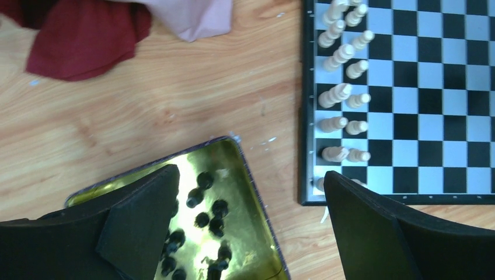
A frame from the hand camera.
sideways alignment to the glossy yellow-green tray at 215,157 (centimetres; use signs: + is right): -4
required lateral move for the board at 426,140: right
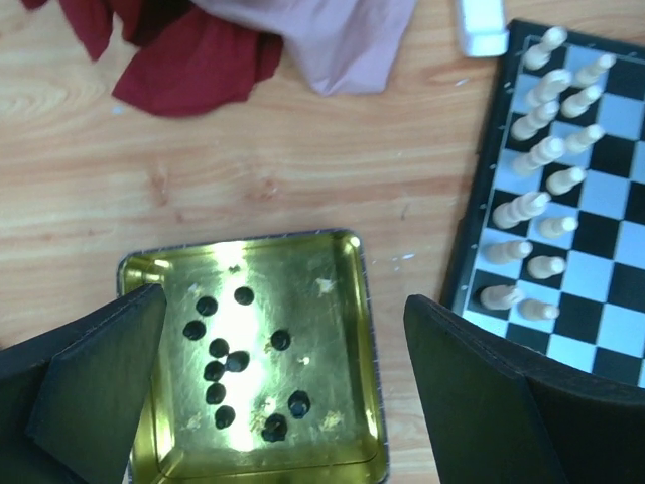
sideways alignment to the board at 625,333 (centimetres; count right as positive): +24
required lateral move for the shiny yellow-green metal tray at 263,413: left
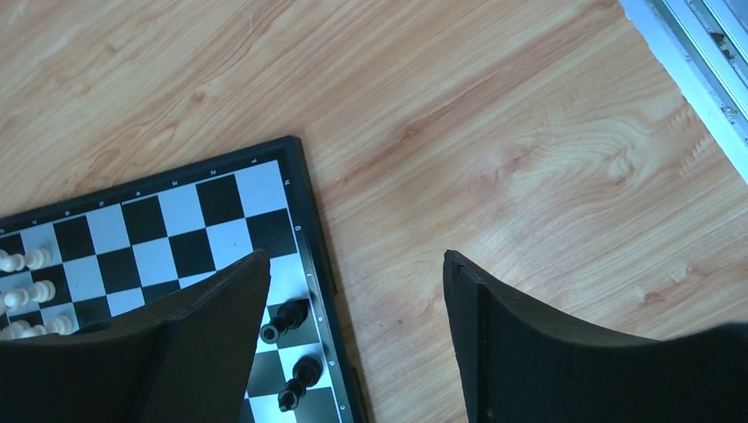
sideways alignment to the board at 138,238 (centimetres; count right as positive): -17
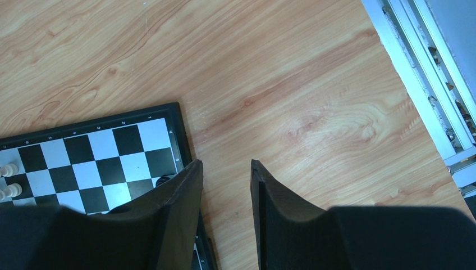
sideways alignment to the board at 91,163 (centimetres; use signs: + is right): -16
